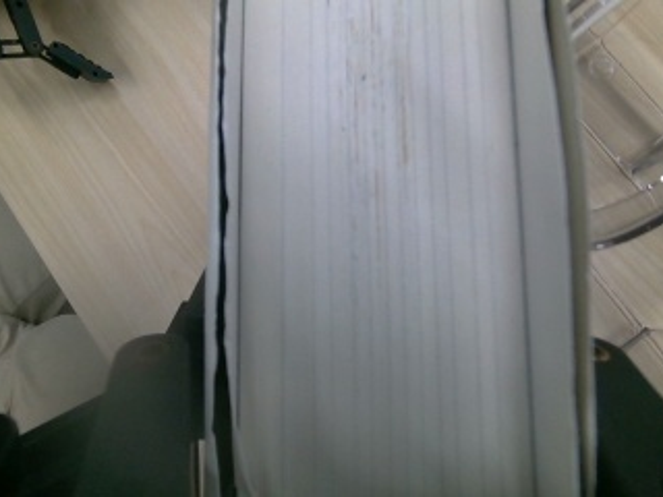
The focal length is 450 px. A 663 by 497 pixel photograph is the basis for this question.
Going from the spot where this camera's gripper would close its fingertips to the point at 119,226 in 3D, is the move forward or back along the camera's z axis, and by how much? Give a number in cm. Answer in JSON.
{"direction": "forward", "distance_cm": 18.2}

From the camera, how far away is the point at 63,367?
0.372 metres

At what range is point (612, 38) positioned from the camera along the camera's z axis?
30.0cm

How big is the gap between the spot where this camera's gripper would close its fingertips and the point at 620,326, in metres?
0.246

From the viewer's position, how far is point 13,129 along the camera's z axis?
303 mm

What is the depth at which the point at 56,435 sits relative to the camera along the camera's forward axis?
0.201ft

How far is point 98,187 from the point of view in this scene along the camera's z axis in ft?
0.978

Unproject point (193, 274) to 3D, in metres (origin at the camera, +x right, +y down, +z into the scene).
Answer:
(-0.091, 0.017, 0.291)

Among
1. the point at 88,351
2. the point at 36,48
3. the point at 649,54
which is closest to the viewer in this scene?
the point at 36,48

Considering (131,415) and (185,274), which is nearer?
(131,415)

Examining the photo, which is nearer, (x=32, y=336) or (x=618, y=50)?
(x=618, y=50)

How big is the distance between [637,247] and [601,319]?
50mm

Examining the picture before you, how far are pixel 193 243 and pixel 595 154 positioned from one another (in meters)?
0.263

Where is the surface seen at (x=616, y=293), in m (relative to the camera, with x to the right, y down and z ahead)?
(0.173, 0.027, 0.285)

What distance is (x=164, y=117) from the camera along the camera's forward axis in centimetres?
30.2

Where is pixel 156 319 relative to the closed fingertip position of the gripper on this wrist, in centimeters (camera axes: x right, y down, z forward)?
(-11.6, 4.1, 17.5)

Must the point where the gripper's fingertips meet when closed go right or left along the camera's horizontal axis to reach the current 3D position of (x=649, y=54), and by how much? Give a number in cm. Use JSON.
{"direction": "right", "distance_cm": 20.0}

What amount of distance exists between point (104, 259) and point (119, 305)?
33 millimetres

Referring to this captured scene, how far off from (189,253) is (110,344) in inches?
3.13

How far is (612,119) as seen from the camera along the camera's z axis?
29.6 centimetres

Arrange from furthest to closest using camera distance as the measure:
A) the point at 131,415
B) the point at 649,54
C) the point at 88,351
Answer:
the point at 88,351 → the point at 649,54 → the point at 131,415

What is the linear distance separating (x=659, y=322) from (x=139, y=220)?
13.09 inches

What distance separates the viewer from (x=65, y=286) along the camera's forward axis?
0.956ft

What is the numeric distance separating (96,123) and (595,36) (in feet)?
1.107

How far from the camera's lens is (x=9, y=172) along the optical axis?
300 mm

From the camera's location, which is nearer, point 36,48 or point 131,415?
point 131,415

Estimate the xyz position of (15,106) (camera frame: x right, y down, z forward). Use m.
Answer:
(-0.226, -0.102, 0.305)
